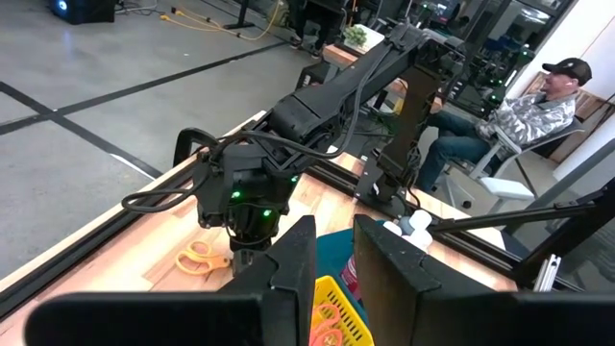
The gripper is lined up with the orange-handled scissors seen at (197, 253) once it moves 18cm to the left and 22cm down.
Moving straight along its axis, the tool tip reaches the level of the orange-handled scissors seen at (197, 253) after 31cm.
